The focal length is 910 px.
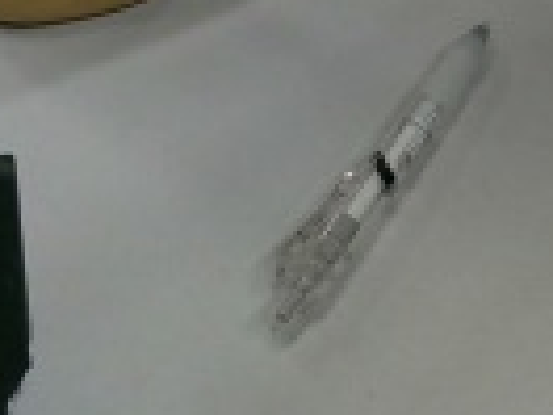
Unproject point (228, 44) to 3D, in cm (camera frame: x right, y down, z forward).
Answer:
(-1.6, -5.4, 29.6)

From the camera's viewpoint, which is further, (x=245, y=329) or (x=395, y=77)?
(x=395, y=77)

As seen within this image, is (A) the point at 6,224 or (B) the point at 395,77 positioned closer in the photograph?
(A) the point at 6,224

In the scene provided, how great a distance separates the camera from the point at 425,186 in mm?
264

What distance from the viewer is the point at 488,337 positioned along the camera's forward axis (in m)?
0.23

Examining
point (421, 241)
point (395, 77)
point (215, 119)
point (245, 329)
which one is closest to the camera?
point (245, 329)

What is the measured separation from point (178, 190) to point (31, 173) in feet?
0.13

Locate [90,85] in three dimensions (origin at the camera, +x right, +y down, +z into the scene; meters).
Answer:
(-0.056, -0.037, 0.273)

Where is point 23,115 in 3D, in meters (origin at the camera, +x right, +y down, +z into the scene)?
(-0.073, -0.027, 0.261)

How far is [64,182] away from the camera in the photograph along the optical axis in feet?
0.81

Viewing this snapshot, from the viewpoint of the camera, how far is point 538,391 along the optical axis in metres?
0.22

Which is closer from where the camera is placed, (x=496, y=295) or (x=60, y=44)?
(x=496, y=295)

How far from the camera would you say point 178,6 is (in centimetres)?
30.6

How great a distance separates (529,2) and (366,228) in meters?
0.14

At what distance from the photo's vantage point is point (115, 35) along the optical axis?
291mm

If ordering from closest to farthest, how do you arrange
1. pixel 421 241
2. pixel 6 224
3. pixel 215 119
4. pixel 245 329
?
1. pixel 6 224
2. pixel 245 329
3. pixel 421 241
4. pixel 215 119

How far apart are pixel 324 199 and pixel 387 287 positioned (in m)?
0.03

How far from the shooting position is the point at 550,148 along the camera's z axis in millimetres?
284

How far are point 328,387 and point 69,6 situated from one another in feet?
0.48

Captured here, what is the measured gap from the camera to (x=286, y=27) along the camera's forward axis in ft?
1.01

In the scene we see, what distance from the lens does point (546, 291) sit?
0.24 metres

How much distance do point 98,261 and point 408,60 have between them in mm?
132
